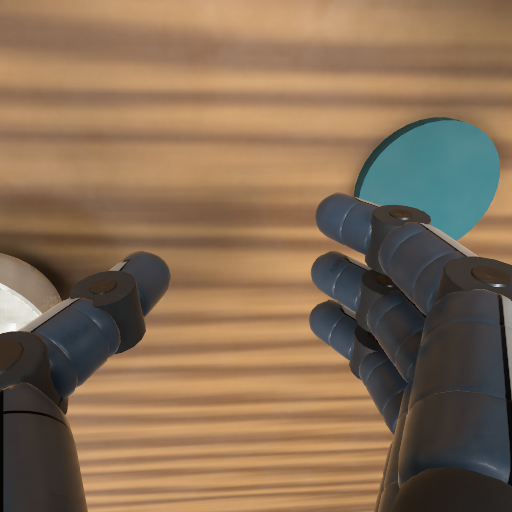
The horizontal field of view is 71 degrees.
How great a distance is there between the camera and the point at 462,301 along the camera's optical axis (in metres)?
0.067

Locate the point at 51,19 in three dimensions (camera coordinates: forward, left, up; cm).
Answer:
(21.0, 12.1, 13.9)

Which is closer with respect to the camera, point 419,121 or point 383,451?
point 419,121

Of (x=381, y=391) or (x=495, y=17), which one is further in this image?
(x=495, y=17)

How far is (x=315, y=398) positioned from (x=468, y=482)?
15.68 inches

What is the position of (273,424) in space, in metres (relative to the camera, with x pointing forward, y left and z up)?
(0.428, -0.021, -0.203)

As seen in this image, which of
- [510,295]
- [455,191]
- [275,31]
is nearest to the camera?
[510,295]

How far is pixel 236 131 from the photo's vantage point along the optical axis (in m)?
0.251

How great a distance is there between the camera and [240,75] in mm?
233

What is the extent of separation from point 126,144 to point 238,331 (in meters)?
0.195

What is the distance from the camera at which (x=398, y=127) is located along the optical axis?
25.9 cm

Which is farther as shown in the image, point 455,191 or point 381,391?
point 455,191

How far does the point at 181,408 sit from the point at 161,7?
370mm

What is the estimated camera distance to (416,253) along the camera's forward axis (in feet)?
0.285

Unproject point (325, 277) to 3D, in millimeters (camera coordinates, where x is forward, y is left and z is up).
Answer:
(126, -25, -8)

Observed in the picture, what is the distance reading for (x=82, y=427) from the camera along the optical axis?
15.80 inches

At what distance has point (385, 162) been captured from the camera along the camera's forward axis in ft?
0.850

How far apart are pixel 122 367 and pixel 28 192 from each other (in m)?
0.189

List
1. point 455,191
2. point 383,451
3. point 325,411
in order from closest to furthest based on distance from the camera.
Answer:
1. point 455,191
2. point 325,411
3. point 383,451

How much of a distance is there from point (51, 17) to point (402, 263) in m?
0.243

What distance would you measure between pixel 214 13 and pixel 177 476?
51.0 centimetres

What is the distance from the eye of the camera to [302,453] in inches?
18.29

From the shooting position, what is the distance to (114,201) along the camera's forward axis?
10.62 inches
